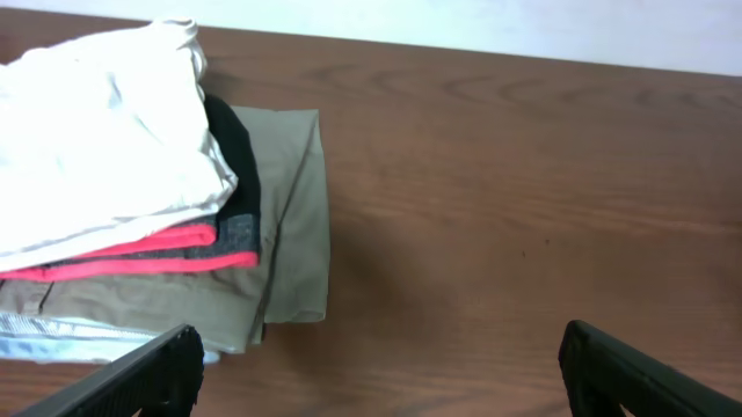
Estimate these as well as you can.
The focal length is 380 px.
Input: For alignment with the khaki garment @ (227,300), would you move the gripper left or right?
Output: left
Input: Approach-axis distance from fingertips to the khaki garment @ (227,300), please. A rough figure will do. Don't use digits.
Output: eighteen centimetres
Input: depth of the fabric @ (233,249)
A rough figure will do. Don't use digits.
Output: thirty-two centimetres
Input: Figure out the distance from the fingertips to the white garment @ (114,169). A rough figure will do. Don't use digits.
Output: twenty-seven centimetres
